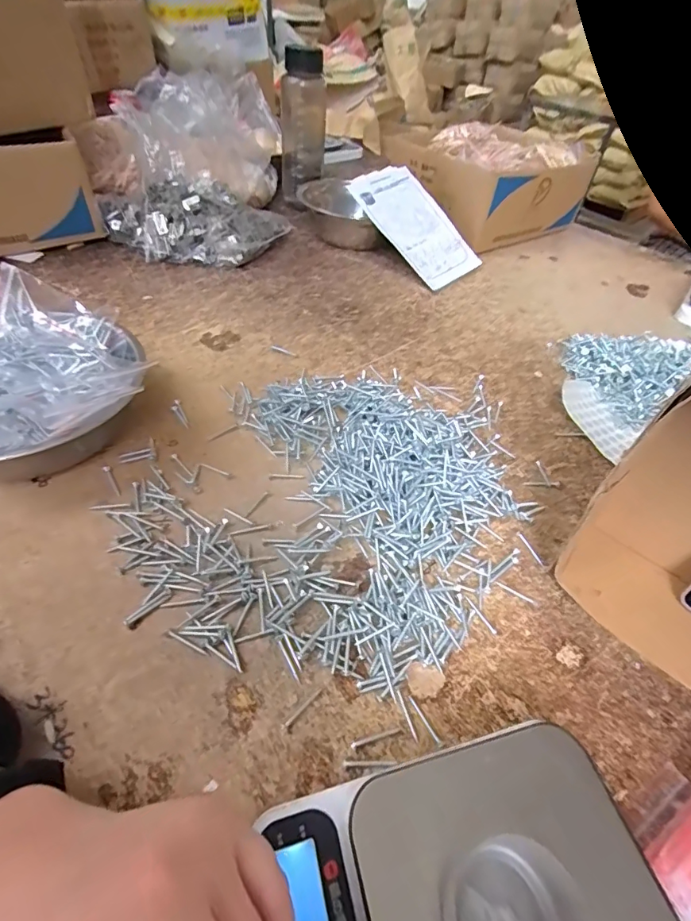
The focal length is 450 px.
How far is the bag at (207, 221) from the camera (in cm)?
70.3
